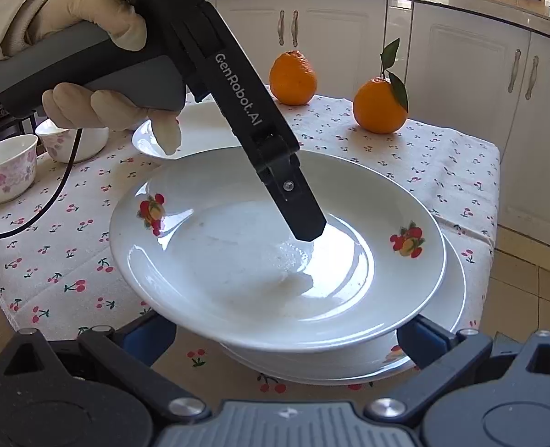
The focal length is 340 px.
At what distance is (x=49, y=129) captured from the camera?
392 mm

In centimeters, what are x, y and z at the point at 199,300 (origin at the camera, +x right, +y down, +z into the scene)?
(-3.2, 3.2, 13.9)

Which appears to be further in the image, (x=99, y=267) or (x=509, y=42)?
(x=509, y=42)

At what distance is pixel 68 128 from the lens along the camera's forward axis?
0.173 meters

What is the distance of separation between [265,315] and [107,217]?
0.729 feet

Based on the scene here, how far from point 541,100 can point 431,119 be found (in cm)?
39.2

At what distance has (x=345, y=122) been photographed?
0.503 meters

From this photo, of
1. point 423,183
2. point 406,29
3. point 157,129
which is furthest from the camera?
point 406,29

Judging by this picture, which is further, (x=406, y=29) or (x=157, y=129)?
(x=406, y=29)

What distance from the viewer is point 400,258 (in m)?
0.161

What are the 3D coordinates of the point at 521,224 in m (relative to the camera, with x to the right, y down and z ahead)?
(0.875, -0.001, 0.989)

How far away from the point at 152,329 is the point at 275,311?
57 millimetres

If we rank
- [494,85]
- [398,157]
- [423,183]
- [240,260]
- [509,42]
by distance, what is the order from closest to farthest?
[240,260] → [423,183] → [398,157] → [509,42] → [494,85]

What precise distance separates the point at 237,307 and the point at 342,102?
0.529m

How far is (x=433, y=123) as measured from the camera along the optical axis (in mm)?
1029

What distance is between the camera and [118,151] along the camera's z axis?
16.46 inches

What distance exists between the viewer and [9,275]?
0.738ft

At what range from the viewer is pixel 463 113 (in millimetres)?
952

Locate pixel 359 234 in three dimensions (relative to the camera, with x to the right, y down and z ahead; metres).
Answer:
(0.046, 0.006, 0.184)

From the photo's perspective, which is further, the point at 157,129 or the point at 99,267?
the point at 99,267

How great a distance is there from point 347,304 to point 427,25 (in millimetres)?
1077

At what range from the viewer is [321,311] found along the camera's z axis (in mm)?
146

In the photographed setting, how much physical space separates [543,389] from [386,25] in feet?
3.849
